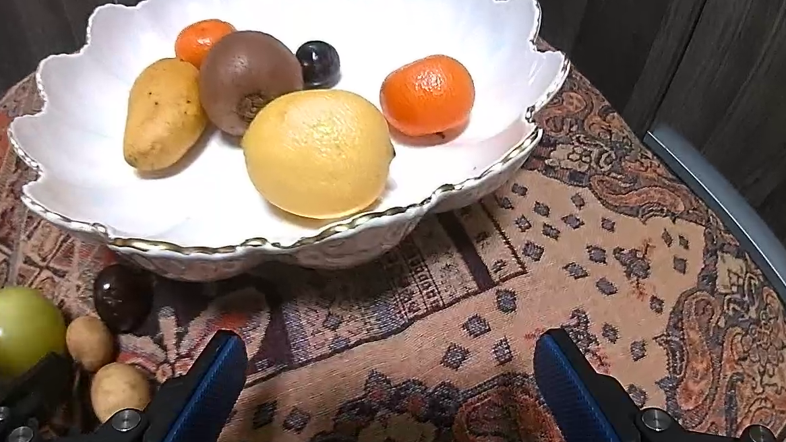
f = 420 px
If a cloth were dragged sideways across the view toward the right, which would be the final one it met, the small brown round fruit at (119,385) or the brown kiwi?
The brown kiwi
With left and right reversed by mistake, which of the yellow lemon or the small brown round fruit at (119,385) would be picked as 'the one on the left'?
The yellow lemon
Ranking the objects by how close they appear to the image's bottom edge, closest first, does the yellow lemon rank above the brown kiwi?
Yes
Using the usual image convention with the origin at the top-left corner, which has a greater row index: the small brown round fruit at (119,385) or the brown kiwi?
The small brown round fruit
